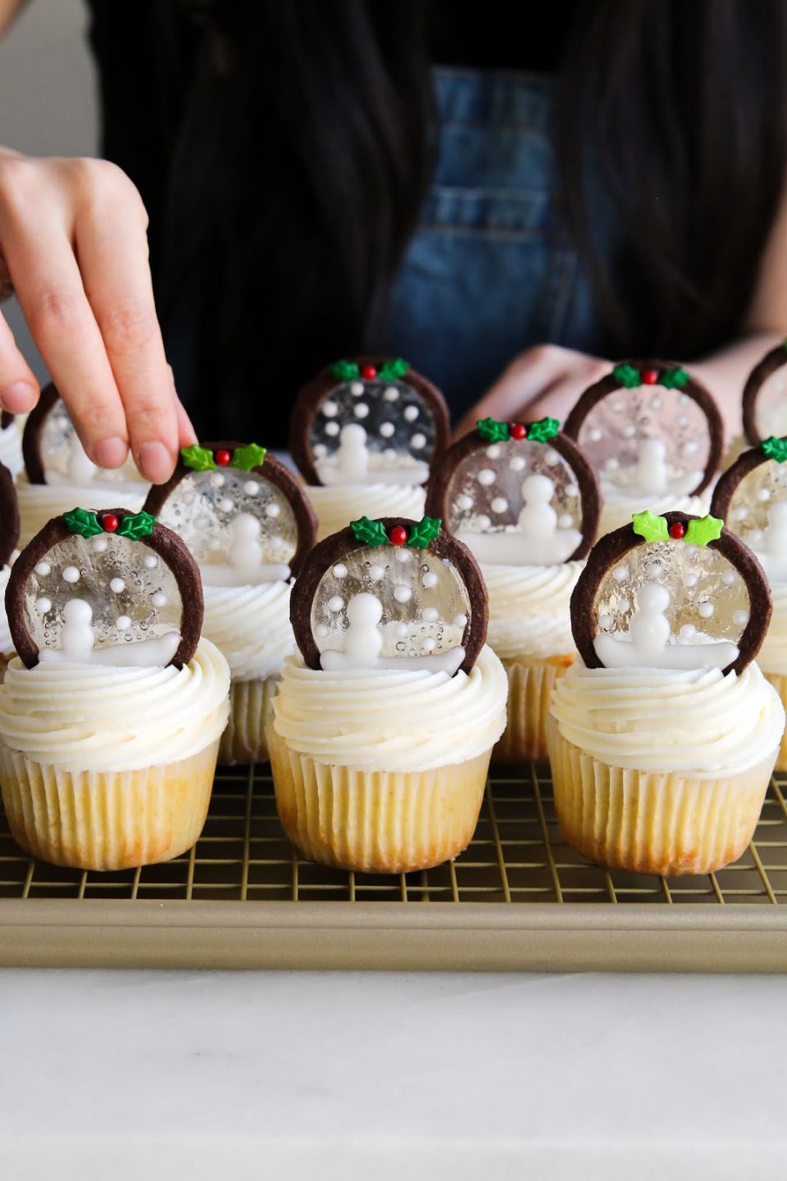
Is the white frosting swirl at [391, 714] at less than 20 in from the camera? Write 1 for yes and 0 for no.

0

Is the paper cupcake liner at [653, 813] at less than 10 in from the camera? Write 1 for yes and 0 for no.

0

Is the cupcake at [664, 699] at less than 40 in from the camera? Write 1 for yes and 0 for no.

1

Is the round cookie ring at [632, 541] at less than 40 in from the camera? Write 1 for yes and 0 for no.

1

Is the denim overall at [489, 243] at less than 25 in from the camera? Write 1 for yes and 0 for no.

0

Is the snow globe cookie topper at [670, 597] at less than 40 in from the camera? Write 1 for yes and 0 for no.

1

